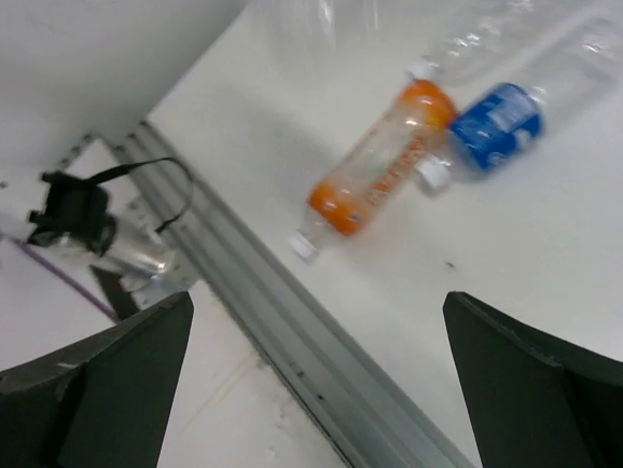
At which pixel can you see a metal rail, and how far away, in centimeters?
(296, 330), 44.8 centimeters

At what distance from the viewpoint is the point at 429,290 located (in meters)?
0.402

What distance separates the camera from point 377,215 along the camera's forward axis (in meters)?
0.459

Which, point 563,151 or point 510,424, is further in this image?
point 563,151

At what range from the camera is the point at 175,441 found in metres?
0.449

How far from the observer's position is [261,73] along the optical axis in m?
0.639

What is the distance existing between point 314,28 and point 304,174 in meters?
0.253

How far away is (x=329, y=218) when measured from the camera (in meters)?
0.418

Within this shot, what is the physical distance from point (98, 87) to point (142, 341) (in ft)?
2.475

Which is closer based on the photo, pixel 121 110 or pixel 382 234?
pixel 382 234

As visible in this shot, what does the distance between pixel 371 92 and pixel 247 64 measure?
9.27 inches

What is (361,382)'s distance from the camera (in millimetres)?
398

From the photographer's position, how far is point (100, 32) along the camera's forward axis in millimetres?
683

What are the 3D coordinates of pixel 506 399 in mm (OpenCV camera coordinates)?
(46, 39, 99)

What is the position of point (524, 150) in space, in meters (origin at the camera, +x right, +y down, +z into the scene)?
(0.212, -0.083, 0.415)

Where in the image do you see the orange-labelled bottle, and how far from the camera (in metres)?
(387, 167), 0.418 metres

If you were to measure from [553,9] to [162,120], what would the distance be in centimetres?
57.5

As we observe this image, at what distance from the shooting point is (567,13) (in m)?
0.455
